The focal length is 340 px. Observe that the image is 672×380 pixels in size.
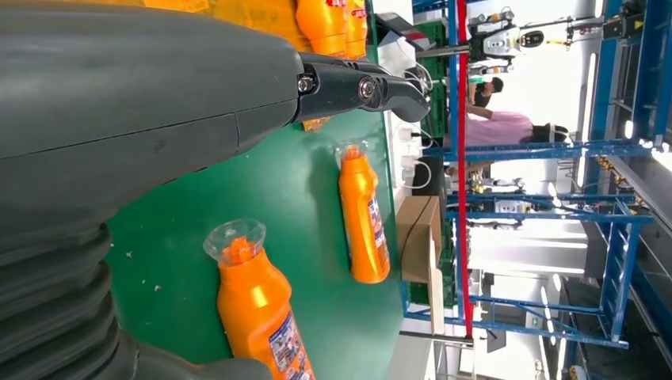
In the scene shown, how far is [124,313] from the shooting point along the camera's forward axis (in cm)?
26.7
